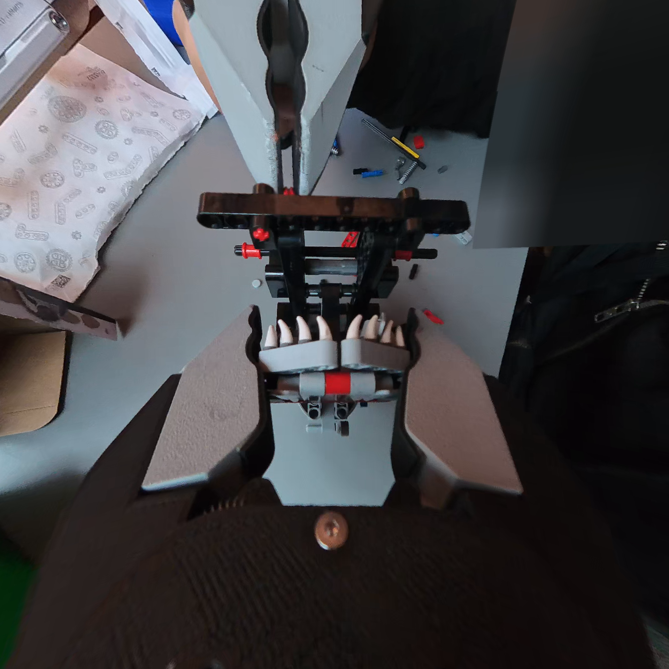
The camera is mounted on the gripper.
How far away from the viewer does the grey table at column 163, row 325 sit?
Looks like 10.1 inches.
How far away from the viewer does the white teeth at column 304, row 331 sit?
Looks like 4.0 inches.
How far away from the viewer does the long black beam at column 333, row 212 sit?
Looks like 3.1 inches.
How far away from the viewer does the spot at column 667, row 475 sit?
Looks like 6.8 inches.
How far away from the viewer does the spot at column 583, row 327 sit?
Looks like 9.6 inches.
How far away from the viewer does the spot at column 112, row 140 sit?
Looks like 11.0 inches.
